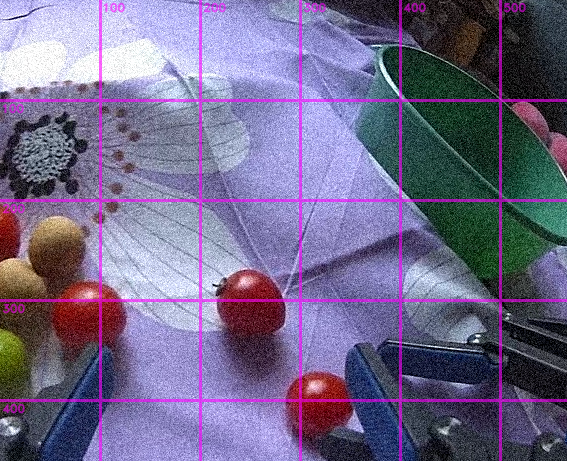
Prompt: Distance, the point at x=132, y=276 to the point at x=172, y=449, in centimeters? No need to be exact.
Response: around 8 cm

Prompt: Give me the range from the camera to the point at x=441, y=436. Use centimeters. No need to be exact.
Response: around 7 cm

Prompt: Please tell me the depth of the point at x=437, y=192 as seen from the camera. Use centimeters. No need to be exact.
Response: around 21 cm

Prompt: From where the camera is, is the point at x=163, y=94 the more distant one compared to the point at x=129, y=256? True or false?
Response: true

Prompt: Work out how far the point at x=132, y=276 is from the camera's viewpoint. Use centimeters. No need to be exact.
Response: around 16 cm

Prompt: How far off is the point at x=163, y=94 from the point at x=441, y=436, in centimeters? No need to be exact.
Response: around 21 cm

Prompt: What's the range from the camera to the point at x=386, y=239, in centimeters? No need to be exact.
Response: around 20 cm

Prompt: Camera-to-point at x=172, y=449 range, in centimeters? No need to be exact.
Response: around 12 cm

